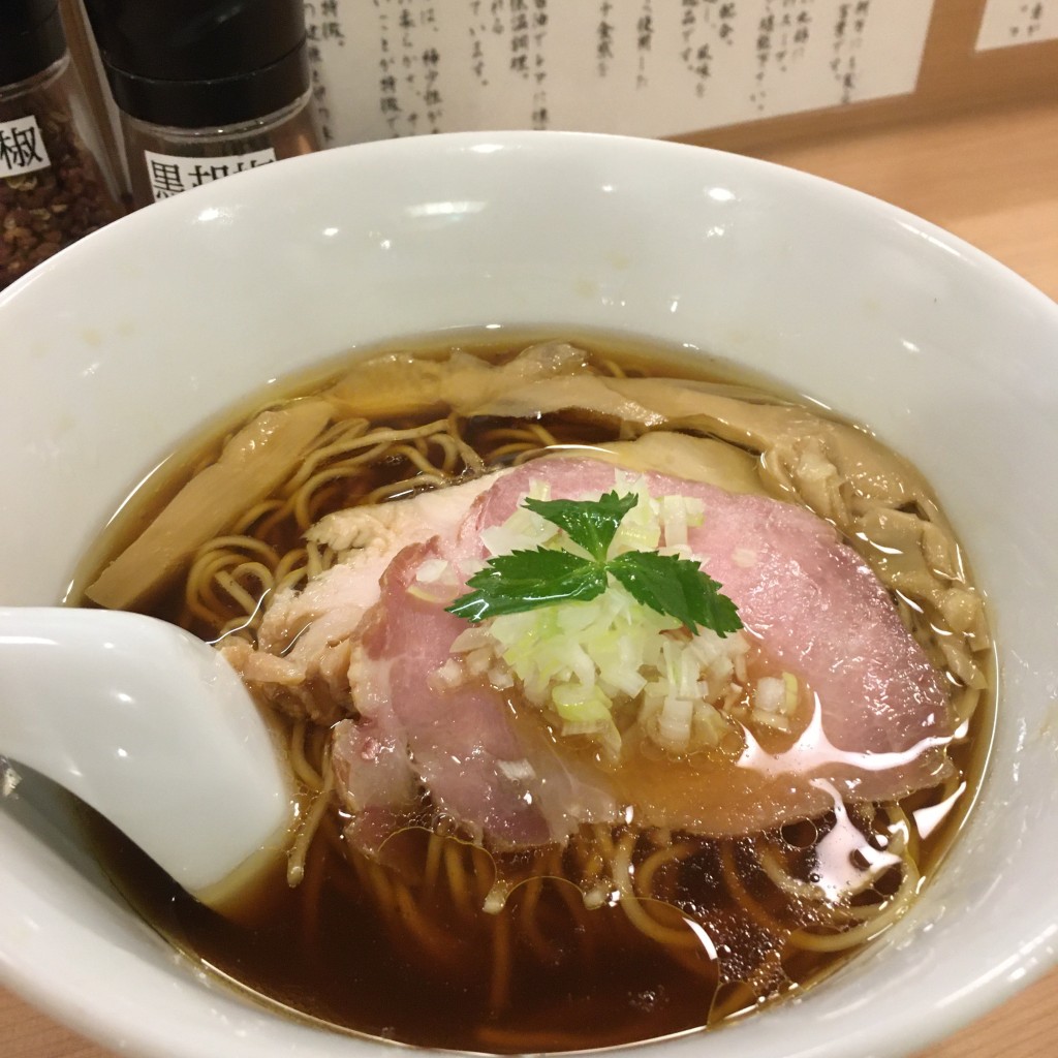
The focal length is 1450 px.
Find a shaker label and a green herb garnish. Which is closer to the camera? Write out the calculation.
Shaker label: at (196, 169), depth ≈ 32.0 cm
Green herb garnish: at (595, 572), depth ≈ 24.8 cm
Compare the depths: 24.8 < 32.0
Closer: green herb garnish
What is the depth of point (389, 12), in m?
0.359
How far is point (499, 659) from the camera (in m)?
0.259
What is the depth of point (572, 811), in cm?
25.6
